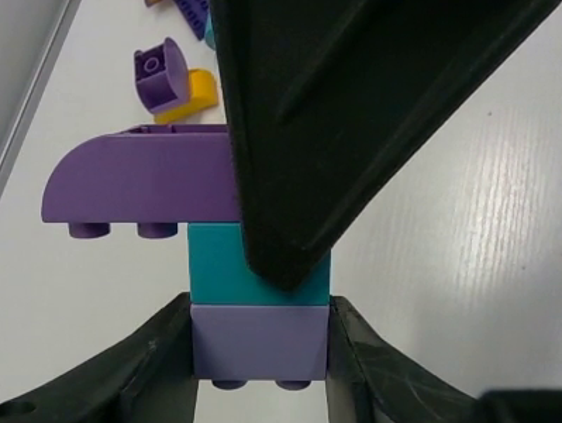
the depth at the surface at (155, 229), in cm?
11.9 cm
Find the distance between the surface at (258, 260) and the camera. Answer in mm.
115 mm
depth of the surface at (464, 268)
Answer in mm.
370 mm
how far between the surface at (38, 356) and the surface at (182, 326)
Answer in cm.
41.0 cm
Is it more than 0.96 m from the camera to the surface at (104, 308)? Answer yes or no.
No
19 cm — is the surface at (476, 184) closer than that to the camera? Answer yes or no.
No
